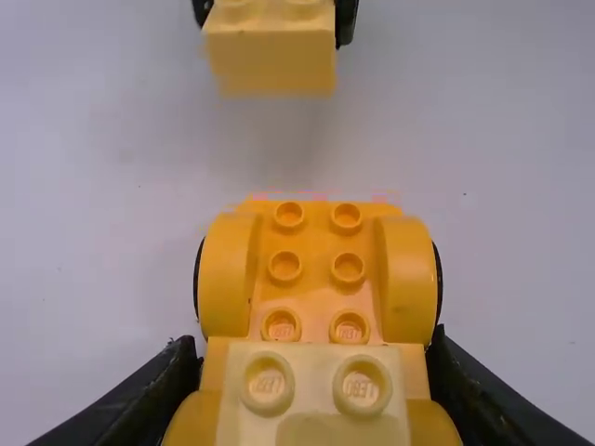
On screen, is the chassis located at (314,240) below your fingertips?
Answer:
No
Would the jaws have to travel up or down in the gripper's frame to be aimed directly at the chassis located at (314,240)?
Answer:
Up
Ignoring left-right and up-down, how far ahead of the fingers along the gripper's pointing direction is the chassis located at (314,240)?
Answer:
About 0.018 metres
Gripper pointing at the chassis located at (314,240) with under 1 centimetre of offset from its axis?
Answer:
No
